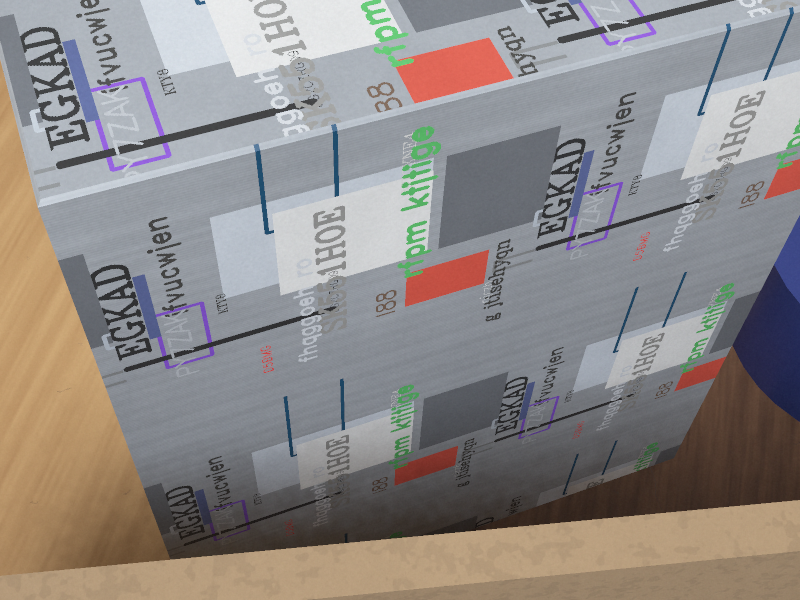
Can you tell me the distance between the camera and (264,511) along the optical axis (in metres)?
0.282

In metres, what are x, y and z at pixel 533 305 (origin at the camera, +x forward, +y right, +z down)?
(0.248, 0.030, 0.001)

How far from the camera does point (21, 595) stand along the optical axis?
16.0 cm

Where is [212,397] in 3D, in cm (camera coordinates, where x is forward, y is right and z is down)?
(22.9, -3.9, 2.0)

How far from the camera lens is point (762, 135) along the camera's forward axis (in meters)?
0.226

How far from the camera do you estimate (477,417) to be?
28.4 cm

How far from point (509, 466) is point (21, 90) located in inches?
7.31

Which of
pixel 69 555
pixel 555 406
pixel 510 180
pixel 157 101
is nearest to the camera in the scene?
pixel 157 101

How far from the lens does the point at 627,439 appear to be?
1.101 feet

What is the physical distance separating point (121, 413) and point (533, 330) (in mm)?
95

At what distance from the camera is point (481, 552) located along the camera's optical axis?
16.6 centimetres

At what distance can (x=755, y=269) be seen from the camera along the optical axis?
27.5cm

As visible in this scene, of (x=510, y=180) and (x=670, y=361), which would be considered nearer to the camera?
(x=510, y=180)

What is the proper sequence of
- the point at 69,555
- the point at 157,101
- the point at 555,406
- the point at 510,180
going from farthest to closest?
1. the point at 69,555
2. the point at 555,406
3. the point at 510,180
4. the point at 157,101

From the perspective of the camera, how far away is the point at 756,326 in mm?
371

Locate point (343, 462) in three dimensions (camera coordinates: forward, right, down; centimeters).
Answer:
(27.6, -1.4, 4.1)

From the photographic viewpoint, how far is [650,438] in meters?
0.342

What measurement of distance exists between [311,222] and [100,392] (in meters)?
0.204

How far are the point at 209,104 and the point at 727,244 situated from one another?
5.30 inches

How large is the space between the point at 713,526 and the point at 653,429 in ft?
0.557

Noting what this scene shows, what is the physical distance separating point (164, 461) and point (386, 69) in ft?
0.348

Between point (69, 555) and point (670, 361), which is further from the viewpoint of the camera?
point (69, 555)
